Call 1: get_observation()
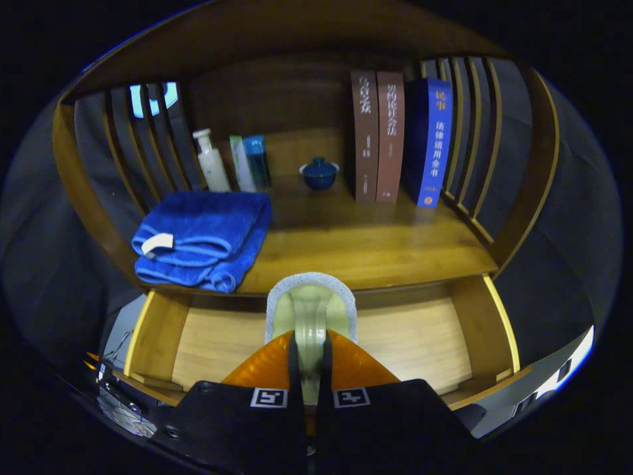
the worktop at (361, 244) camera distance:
29 cm
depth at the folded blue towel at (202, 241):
23 cm
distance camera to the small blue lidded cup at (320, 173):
37 cm
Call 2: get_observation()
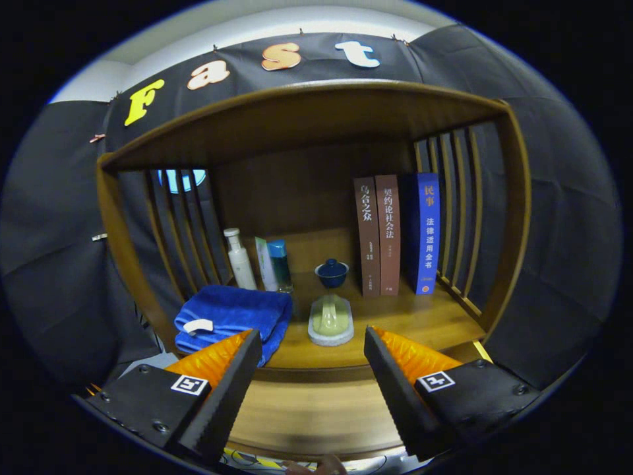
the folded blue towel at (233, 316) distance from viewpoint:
31 cm
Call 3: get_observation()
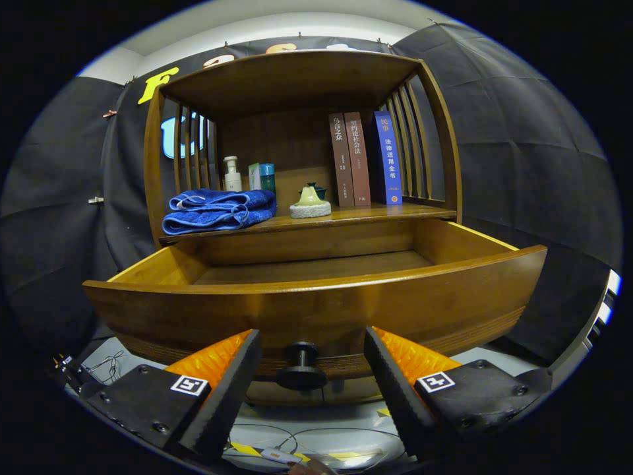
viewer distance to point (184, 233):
32 cm
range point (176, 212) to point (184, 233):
5 cm
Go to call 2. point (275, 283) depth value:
49 cm
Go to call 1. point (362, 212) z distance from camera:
35 cm
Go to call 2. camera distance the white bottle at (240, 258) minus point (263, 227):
-11 cm
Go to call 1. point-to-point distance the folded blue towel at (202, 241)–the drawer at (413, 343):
34 cm
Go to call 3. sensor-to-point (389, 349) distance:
10 cm
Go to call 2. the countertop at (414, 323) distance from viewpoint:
31 cm
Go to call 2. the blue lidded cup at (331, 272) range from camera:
46 cm
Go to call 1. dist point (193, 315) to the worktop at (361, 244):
33 cm
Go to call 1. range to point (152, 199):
29 cm
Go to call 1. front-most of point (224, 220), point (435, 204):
point (224, 220)
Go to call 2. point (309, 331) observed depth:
31 cm
